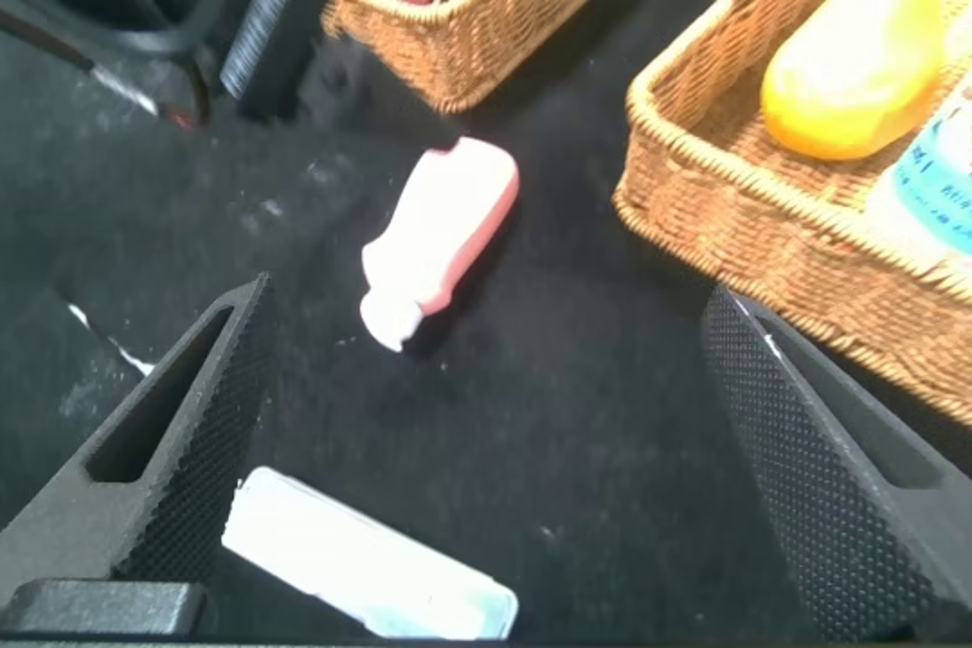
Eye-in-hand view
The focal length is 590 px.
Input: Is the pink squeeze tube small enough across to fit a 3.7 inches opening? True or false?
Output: true
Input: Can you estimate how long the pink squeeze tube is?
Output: about 4.5 inches
